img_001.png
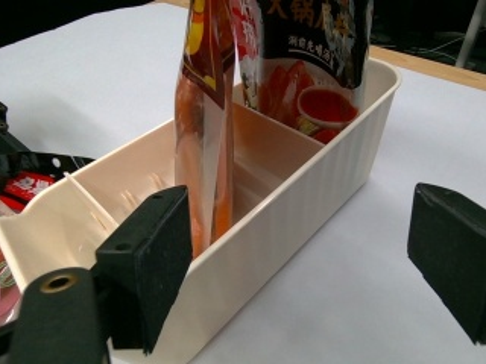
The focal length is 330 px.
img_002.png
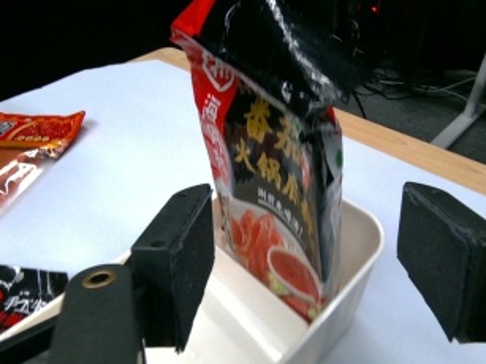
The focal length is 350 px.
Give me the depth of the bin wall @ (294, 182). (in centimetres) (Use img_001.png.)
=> 15.5
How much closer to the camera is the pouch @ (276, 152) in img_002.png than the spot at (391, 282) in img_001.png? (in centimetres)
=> 3.7
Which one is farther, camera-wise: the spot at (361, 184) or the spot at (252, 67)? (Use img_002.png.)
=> spot at (361, 184)
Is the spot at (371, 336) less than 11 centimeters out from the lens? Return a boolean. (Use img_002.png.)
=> False
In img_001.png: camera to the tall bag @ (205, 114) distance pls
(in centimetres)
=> 9.9
